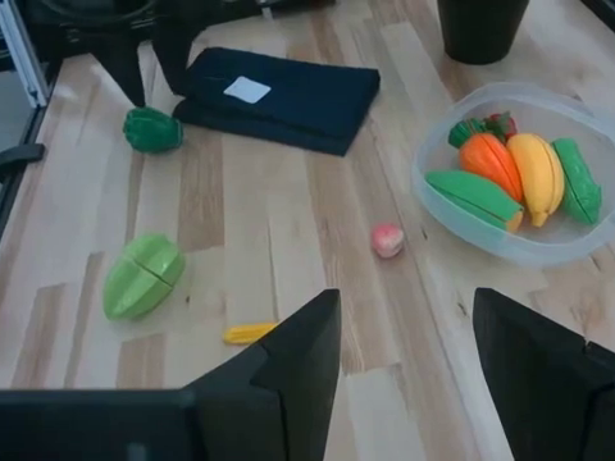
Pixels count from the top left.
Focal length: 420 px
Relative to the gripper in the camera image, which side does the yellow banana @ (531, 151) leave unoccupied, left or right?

left

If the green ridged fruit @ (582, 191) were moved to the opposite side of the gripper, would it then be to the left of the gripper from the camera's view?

yes

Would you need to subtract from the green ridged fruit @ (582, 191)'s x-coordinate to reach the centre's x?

yes

